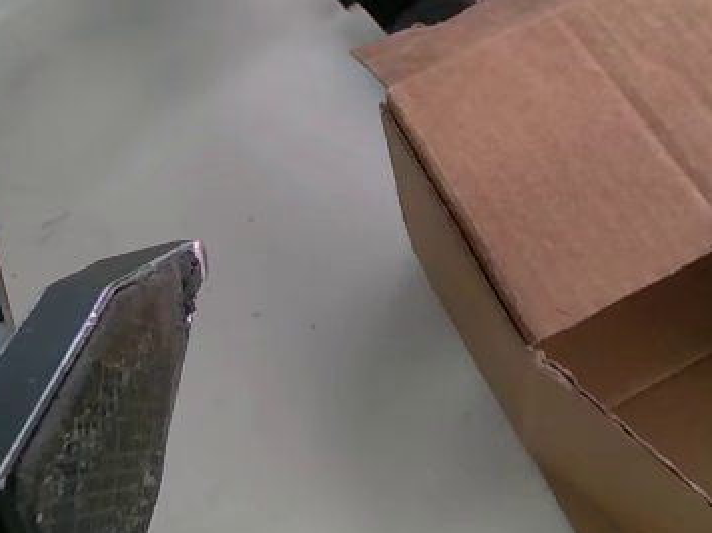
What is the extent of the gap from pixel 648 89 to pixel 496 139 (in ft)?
0.102

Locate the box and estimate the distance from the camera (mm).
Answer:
[688, 143], 136 mm

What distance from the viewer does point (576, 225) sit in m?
0.134

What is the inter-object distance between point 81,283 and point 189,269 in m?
0.023

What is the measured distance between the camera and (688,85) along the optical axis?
0.466 feet

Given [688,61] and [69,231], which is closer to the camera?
[688,61]

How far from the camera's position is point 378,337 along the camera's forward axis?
21.7 centimetres

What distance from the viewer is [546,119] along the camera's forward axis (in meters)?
0.146

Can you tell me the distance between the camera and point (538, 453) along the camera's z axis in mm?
181

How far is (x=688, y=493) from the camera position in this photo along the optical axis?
136mm

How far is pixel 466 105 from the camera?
5.94 inches

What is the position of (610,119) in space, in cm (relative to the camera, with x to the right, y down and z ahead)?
(4.8, -2.8, 14.2)

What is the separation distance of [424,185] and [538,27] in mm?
41

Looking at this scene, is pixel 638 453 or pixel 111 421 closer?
pixel 111 421

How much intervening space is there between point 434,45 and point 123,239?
136mm

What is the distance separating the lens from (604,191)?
13.6 centimetres

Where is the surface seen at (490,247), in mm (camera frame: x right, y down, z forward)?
(24, -3, 137)
